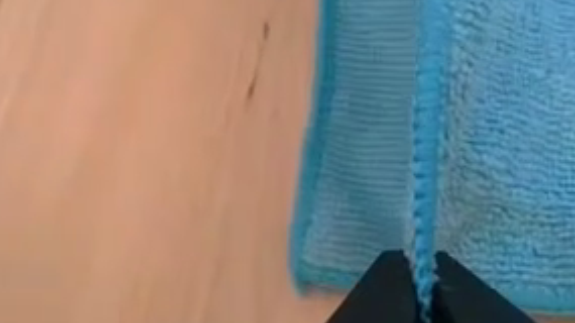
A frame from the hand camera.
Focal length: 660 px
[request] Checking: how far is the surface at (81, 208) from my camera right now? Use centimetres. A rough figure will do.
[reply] 16 cm
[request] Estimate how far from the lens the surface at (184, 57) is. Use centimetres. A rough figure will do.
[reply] 17 cm
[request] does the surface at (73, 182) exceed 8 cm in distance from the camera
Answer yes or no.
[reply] yes
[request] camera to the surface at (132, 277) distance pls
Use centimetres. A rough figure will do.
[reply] 16 cm
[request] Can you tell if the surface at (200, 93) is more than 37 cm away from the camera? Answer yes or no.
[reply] no
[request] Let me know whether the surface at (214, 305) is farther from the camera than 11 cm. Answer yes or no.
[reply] yes
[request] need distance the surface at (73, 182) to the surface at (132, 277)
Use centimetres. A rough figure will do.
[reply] 3 cm
